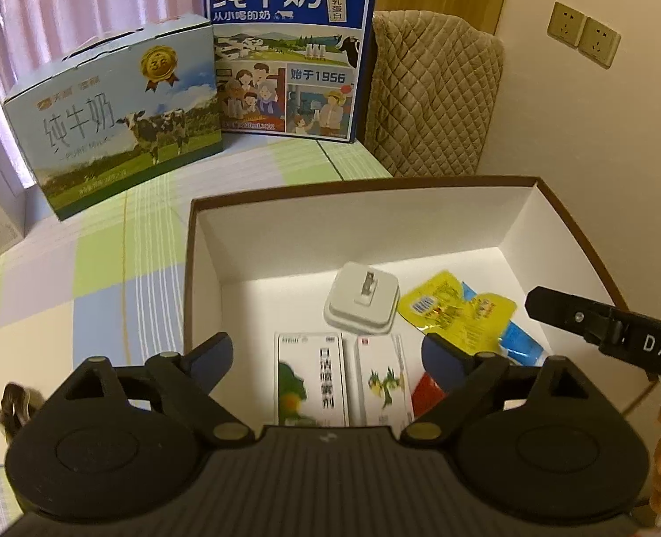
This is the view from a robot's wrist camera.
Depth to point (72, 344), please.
~26 cm
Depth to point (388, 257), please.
~35 cm
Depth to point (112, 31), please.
~79 cm
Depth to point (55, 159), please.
~29 cm
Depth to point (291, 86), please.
~42 cm
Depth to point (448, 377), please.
~12 cm
